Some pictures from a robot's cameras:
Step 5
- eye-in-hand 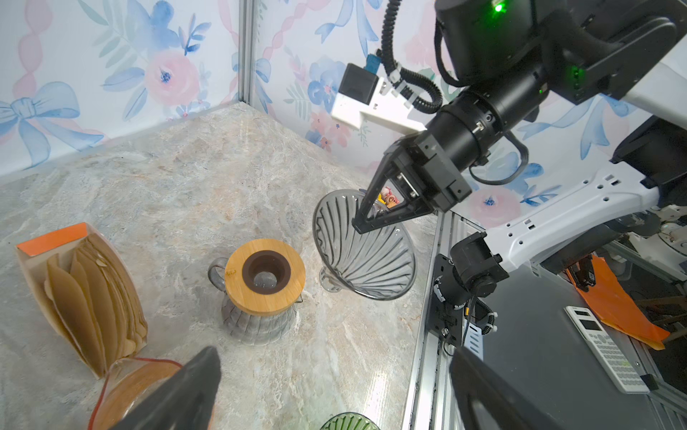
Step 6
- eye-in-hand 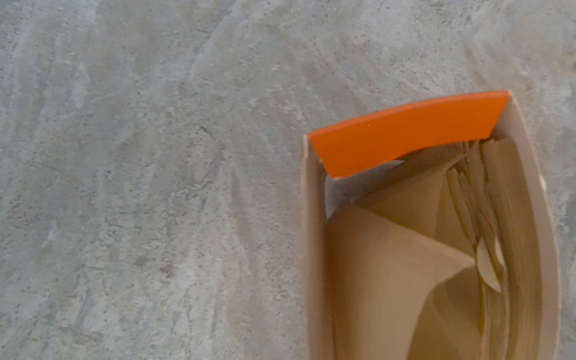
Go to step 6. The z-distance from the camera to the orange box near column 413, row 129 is 11.4 cm.
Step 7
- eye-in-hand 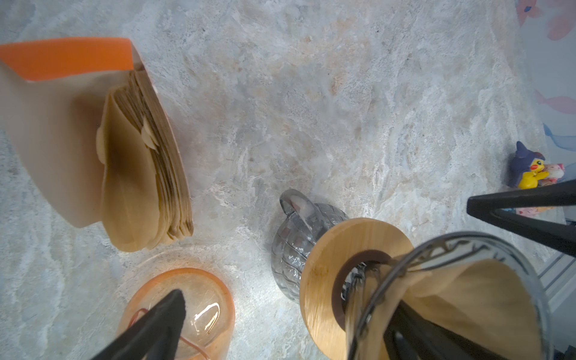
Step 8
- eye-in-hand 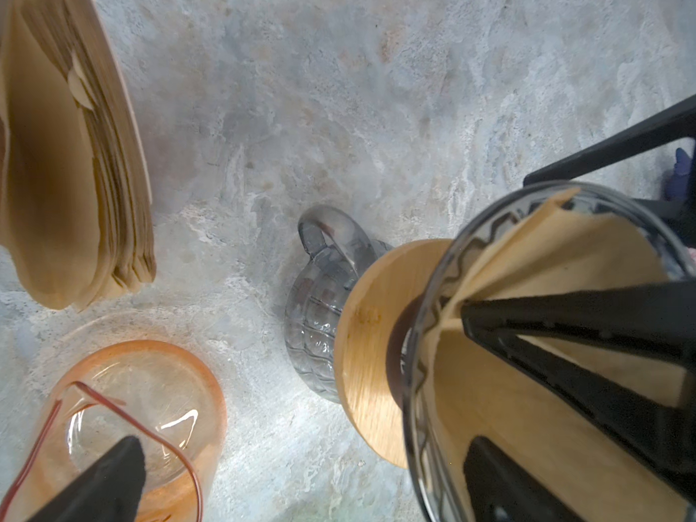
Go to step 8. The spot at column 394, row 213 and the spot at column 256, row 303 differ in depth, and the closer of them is the spot at column 256, row 303.
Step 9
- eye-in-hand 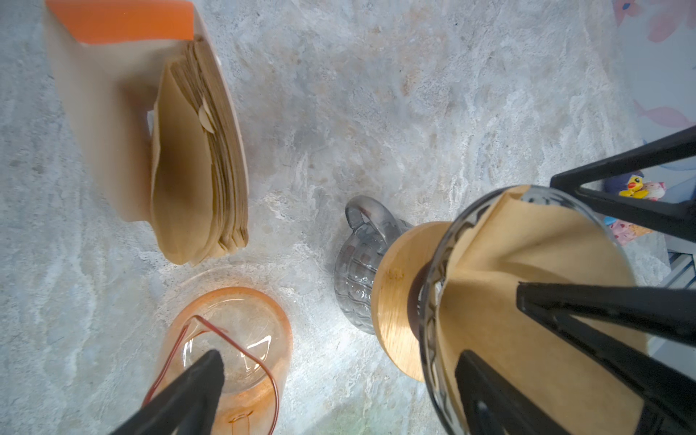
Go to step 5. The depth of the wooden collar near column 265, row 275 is 33.0 cm.
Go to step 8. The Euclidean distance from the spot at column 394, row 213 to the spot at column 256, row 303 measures 12.6 cm.
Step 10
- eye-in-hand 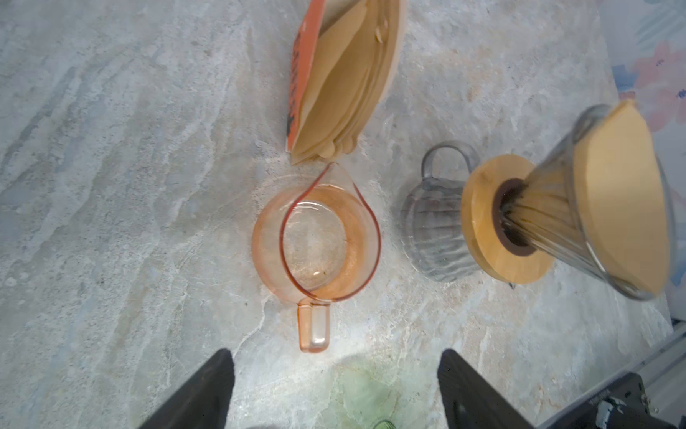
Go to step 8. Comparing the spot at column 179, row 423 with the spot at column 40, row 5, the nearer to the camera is the spot at column 40, row 5.
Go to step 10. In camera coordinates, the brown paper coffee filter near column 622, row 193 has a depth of 14.3 cm.
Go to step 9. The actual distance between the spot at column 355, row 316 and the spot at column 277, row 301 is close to 7.7 cm.
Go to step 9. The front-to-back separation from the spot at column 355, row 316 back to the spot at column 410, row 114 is 4.8 cm.
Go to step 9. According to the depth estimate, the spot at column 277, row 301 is 23.7 cm from the camera.
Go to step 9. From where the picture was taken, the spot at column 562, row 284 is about 10.1 cm away.
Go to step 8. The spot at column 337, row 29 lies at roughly 24.8 cm from the camera.
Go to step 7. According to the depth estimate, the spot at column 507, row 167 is 34.6 cm from the camera.
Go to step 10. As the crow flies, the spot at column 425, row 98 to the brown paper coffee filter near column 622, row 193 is 23.7 cm.
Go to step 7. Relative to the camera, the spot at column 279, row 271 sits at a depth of 21.5 cm.
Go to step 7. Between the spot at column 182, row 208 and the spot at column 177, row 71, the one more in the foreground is the spot at column 182, row 208.
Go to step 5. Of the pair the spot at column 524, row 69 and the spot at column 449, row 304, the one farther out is the spot at column 449, row 304.
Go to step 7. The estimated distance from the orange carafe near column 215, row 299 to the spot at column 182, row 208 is 11.7 cm.
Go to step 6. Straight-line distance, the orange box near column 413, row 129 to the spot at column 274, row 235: 13.2 cm.
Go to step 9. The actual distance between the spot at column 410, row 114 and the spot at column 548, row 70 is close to 22.7 cm.
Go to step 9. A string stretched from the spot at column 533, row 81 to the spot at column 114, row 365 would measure 54.1 cm.
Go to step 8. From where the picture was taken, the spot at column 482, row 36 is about 30.1 cm away.
